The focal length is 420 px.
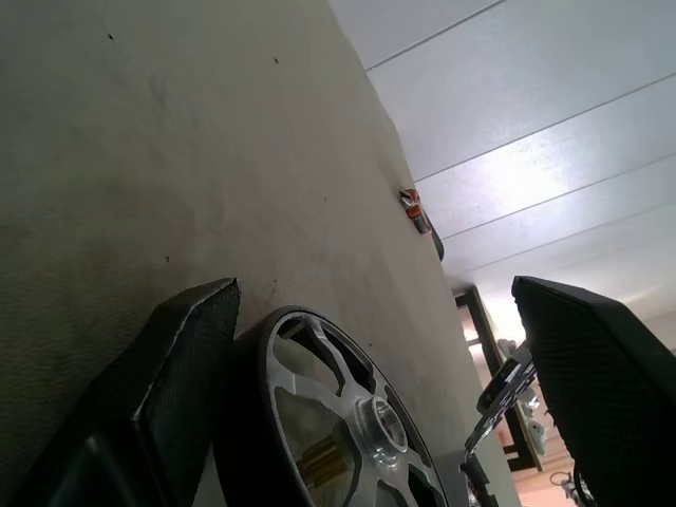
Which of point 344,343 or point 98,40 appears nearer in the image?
point 98,40

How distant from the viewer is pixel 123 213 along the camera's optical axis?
0.099 meters

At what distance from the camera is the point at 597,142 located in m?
1.012

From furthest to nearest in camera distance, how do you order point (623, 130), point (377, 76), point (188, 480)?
point (623, 130) → point (377, 76) → point (188, 480)

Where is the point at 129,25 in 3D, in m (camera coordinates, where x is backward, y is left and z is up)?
(-0.128, 0.064, 0.072)

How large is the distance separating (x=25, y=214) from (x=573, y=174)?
1.280m

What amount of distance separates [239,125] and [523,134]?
976 millimetres

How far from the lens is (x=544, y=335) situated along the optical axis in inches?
3.50

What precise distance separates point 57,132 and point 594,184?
1.361 meters

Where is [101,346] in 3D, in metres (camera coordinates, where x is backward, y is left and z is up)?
(-0.080, 0.046, -0.018)

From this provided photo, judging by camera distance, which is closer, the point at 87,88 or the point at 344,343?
the point at 87,88

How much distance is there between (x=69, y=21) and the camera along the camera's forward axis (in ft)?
0.344

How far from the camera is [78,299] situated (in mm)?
80

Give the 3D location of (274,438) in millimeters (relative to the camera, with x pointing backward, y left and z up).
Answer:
(-79, 12, -35)

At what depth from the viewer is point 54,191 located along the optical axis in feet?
0.277

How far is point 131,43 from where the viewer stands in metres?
0.127

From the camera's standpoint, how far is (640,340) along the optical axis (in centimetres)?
6.6

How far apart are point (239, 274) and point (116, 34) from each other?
0.080 m

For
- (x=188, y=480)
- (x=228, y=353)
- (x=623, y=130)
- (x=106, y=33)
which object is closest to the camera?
(x=188, y=480)

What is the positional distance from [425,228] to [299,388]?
56.8cm

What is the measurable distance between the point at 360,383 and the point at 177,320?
0.084 meters

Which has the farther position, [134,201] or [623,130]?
[623,130]

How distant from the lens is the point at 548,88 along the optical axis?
879mm
